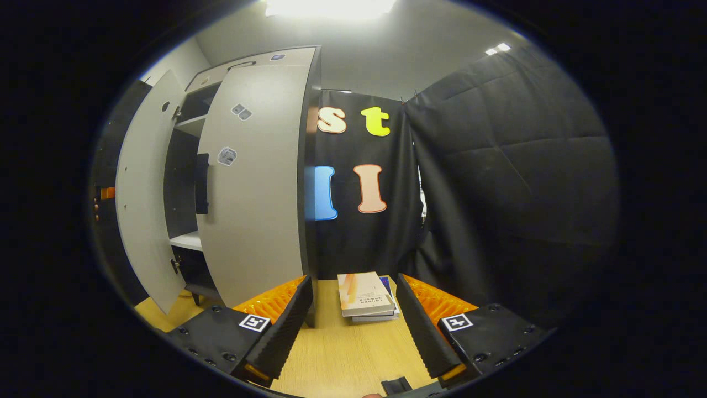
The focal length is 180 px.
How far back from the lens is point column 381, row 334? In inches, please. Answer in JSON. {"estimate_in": 17.1}
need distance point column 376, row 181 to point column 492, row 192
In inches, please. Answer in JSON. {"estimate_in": 25.8}
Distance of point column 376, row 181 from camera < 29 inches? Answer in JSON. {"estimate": false}
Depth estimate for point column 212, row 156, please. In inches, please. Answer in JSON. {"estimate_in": 13.0}
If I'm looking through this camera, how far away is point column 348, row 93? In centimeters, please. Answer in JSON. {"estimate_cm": 109.0}
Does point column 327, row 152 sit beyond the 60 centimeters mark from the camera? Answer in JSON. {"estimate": true}
